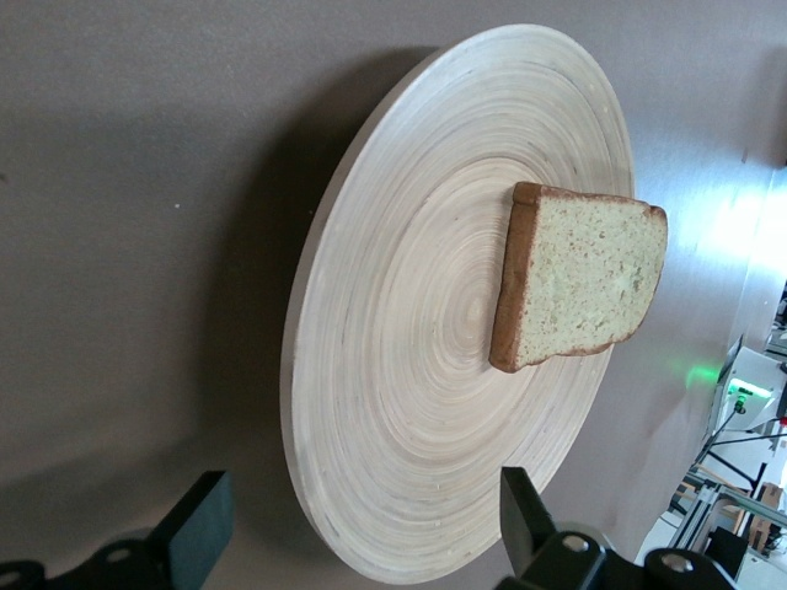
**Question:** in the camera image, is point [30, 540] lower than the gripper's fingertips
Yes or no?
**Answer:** yes

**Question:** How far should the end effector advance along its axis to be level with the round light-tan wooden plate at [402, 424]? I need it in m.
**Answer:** roughly 0.089 m

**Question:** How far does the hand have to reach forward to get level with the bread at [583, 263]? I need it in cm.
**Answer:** roughly 14.5 cm

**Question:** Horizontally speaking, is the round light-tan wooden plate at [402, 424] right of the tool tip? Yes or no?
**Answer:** yes

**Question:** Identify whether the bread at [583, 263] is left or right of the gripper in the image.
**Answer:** right

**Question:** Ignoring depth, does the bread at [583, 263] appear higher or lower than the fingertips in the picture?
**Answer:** higher

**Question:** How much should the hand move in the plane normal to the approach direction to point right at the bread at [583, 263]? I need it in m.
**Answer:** 0.128 m to the right / 0.073 m up

